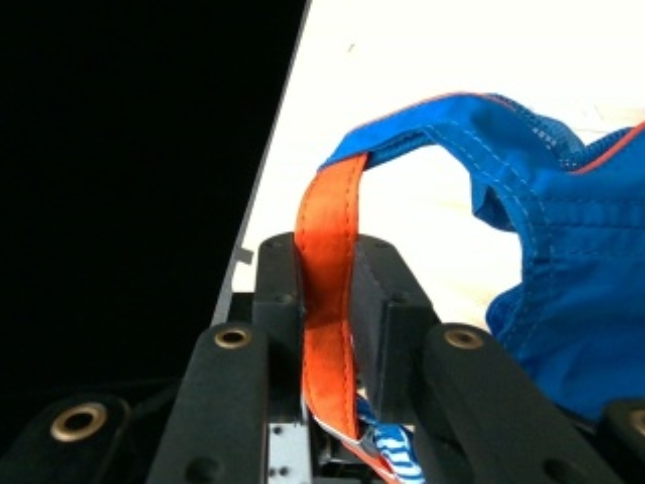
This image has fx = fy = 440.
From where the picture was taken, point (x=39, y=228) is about 977 mm away.
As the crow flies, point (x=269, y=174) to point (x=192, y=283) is 770 mm.
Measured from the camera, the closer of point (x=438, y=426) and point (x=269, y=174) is point (x=438, y=426).
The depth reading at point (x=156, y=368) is 1397 mm.
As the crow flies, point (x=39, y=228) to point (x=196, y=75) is 520 mm.
